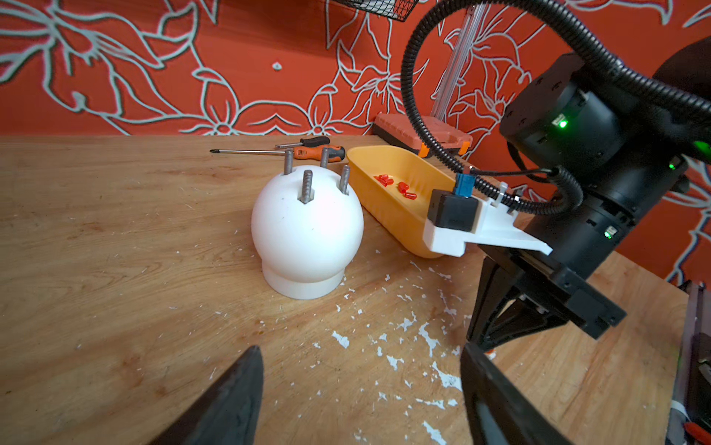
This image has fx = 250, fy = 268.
gripper advance to level with the yellow tray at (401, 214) = 0.25 meters.
the yellow tray L-R distance from jaws = Right: 0.06 meters.
